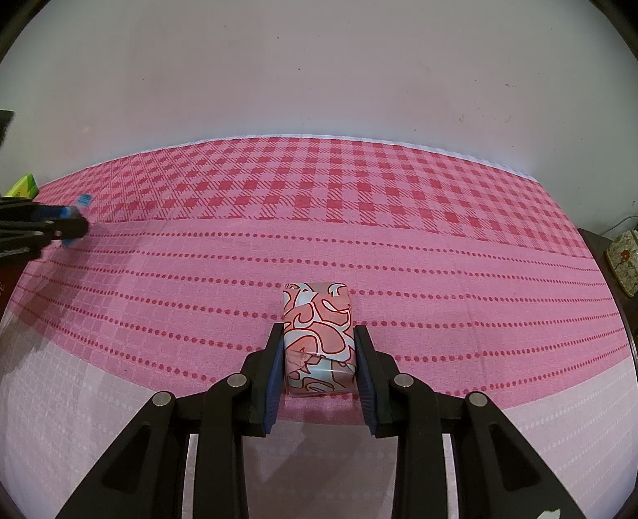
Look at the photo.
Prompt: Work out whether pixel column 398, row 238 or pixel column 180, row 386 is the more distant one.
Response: Pixel column 398, row 238

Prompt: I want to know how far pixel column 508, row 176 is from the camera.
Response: Approx. 27.4 centimeters

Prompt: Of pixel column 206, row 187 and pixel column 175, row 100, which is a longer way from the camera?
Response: Pixel column 175, row 100

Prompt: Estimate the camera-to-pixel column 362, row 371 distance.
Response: Approx. 8.7 centimeters

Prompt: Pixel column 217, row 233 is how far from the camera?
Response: Approx. 17.7 centimeters

